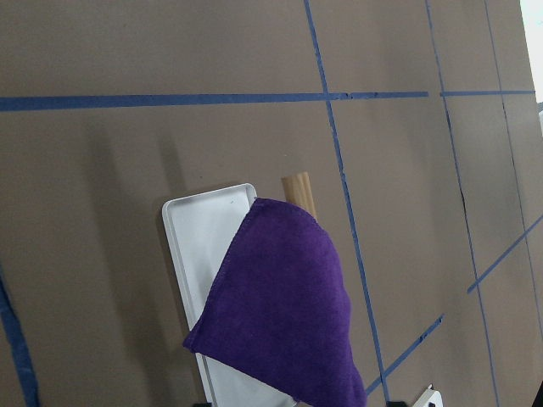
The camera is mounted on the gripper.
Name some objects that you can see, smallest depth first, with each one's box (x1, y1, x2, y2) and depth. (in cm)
- wooden block: [282, 171, 316, 219], 27.5 cm
- purple cloth: [183, 198, 366, 407], 29.1 cm
- white tray: [162, 184, 296, 407], 37.1 cm

